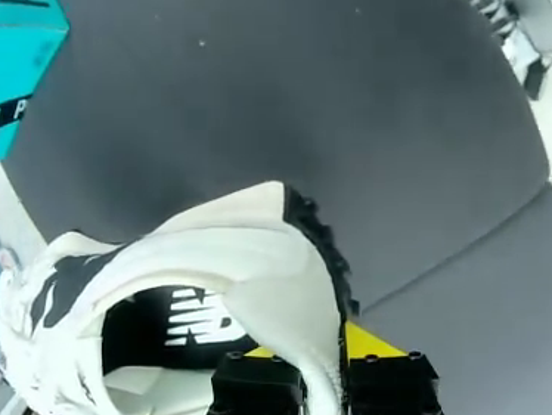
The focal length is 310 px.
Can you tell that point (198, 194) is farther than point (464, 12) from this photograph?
Yes

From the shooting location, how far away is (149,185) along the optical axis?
0.37 meters

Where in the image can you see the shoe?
(171, 312)

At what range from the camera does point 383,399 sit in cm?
6.9

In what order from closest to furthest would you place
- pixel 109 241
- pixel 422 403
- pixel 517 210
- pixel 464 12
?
1. pixel 422 403
2. pixel 464 12
3. pixel 517 210
4. pixel 109 241

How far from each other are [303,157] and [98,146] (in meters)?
0.28

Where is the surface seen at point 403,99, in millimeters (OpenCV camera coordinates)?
(127, -111, 286)

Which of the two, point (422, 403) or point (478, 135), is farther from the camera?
point (478, 135)

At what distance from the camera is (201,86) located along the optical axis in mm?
319

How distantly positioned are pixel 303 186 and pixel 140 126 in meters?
0.21

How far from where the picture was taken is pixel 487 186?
296 millimetres

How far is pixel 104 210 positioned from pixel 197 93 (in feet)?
0.71

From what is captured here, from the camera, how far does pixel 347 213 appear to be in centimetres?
33.7

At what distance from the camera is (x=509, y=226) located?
304mm

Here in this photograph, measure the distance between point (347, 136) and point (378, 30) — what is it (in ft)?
0.39

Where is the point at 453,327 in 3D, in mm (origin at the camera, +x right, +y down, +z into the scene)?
(245, 172, 365)

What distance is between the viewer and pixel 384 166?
0.31 metres

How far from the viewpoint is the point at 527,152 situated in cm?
27.2
